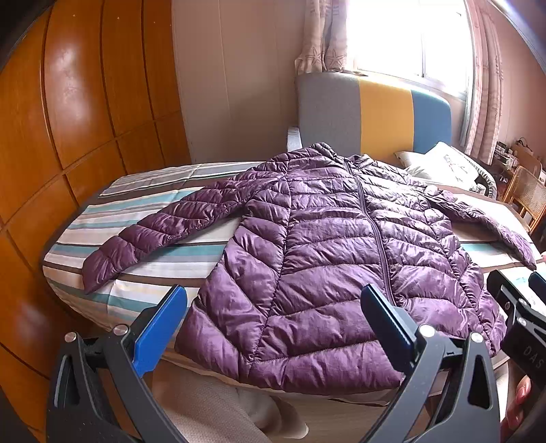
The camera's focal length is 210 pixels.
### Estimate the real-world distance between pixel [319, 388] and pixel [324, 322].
2.8 inches

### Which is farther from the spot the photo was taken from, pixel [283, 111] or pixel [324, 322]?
Pixel [283, 111]

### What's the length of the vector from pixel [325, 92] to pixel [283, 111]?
16.6 inches

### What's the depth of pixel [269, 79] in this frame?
48.9 inches

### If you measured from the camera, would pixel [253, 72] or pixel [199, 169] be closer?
Pixel [199, 169]

